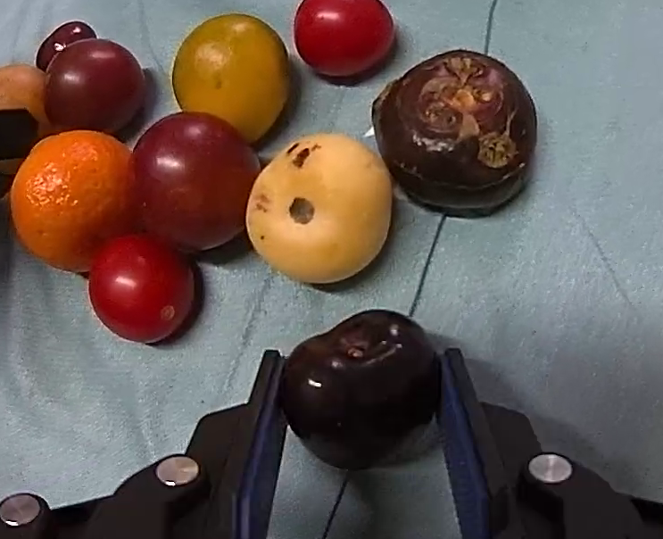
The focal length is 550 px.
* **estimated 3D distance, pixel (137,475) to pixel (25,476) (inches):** 4.8
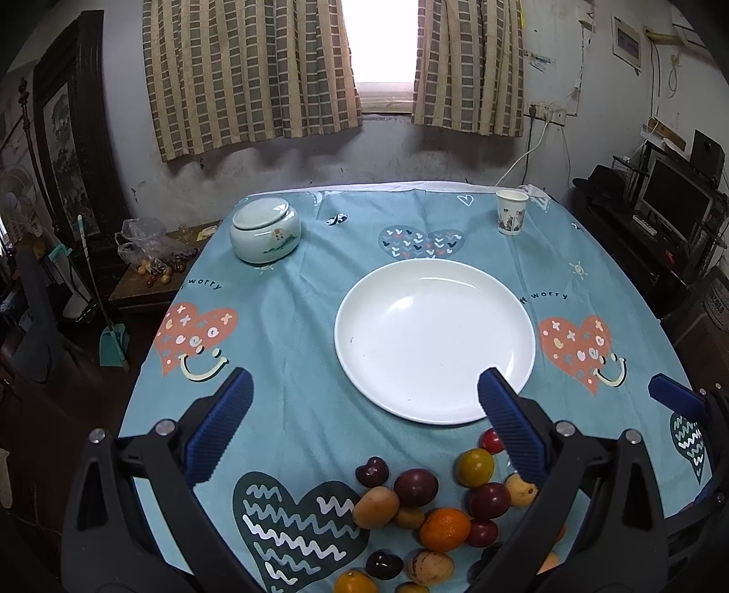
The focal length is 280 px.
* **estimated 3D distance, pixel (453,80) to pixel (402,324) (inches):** 35.2
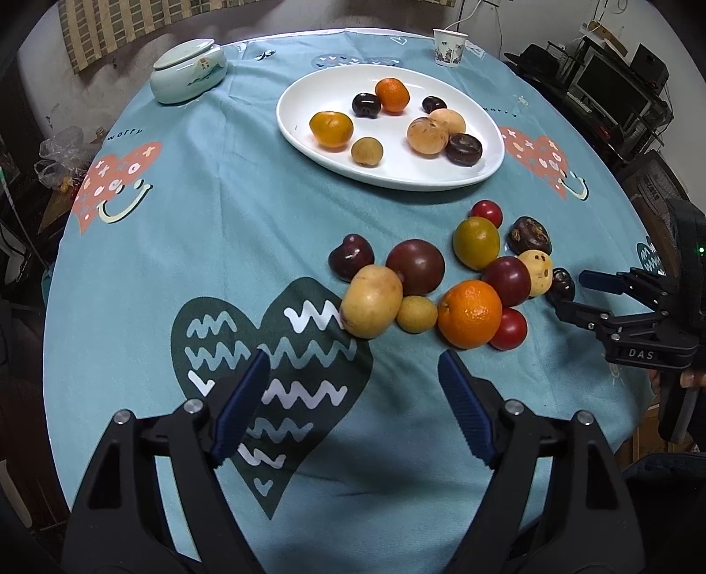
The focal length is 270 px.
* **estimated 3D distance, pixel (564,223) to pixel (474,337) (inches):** 9.0
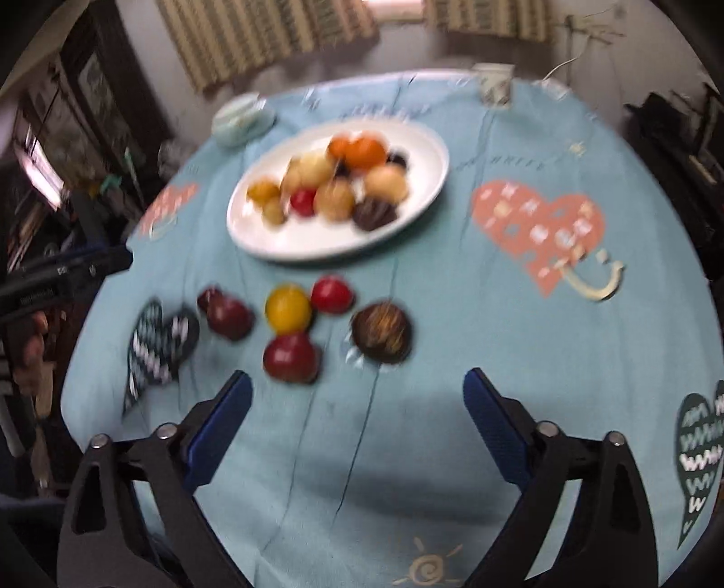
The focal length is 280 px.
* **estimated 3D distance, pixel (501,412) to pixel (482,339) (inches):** 4.6
